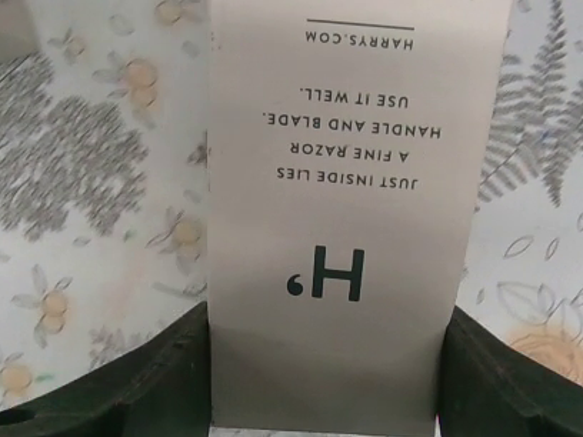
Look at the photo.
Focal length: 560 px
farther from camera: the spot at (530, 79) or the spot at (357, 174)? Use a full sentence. Of the pair the spot at (530, 79) and the spot at (357, 174), the one farther out is the spot at (530, 79).
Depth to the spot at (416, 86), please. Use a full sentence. The spot at (416, 86) is at a depth of 10.5 centimetres.
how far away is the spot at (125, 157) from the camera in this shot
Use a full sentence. The depth of the spot at (125, 157) is 21.5 centimetres.
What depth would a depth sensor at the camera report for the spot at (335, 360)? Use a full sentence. From where the picture was taken, the spot at (335, 360) is about 12.2 centimetres away.
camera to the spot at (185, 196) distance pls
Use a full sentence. The estimated depth of the spot at (185, 196) from the camera is 21.6 centimetres.
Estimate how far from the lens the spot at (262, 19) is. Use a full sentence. The spot at (262, 19) sits 10.4 centimetres from the camera.
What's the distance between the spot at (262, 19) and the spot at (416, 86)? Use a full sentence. The spot at (262, 19) and the spot at (416, 86) sit about 3.1 centimetres from each other.
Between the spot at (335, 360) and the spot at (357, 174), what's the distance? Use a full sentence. The 3D distance between the spot at (335, 360) and the spot at (357, 174) comes to 4.2 centimetres.
